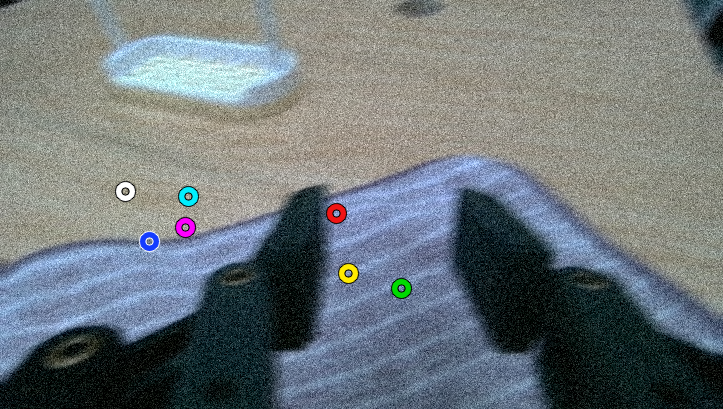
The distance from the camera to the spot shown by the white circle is 22 centimeters.
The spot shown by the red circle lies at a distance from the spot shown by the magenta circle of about 8 centimeters.
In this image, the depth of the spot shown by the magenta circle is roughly 20 centimeters.
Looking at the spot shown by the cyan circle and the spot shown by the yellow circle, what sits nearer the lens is the spot shown by the yellow circle.
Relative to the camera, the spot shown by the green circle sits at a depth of 17 centimeters.
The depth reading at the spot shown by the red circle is 20 centimeters.
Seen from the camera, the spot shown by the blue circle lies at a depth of 20 centimeters.
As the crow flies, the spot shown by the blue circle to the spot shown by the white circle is 5 centimeters.
